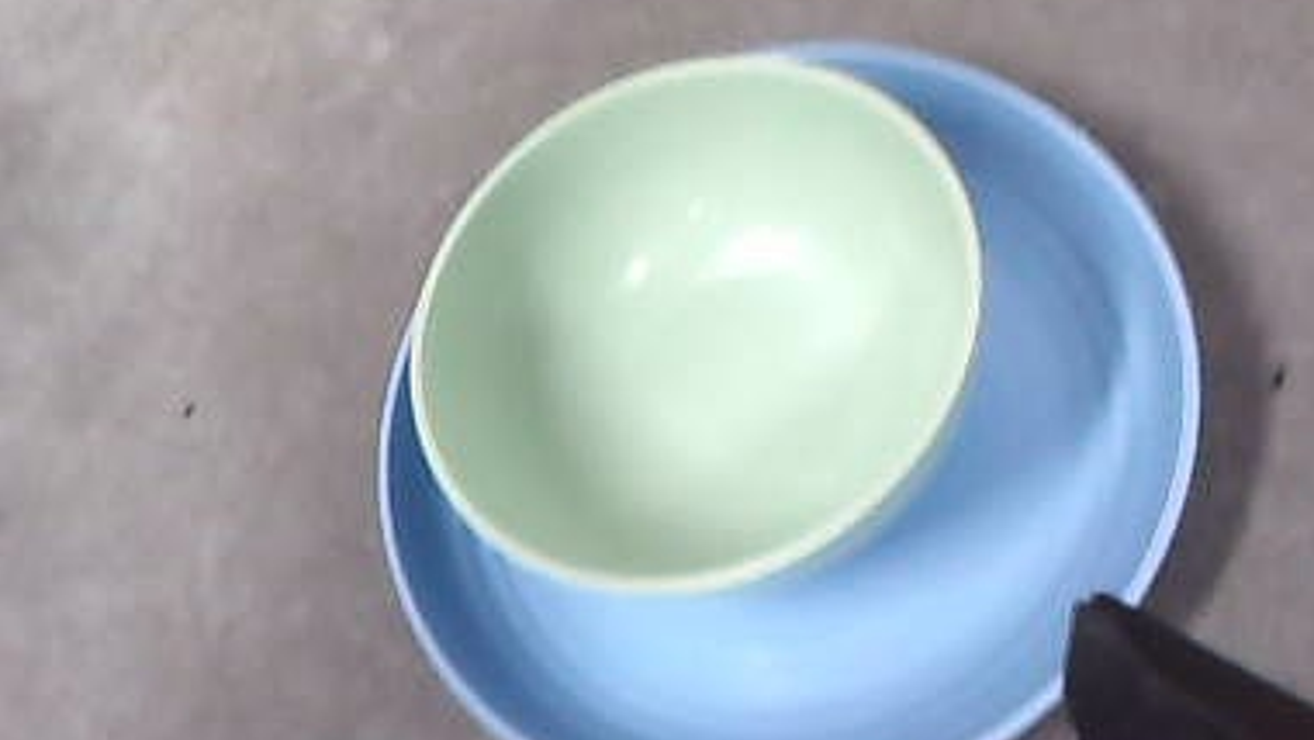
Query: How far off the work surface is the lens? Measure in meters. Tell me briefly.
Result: It's 0.358 meters up.
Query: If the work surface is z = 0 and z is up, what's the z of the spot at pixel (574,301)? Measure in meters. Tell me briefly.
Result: It's 0.023 meters up.
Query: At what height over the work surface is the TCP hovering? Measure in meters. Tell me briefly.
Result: The drop is 0.248 meters.
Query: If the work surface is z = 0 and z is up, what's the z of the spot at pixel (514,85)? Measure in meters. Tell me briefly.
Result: Its height is 0.000 meters.
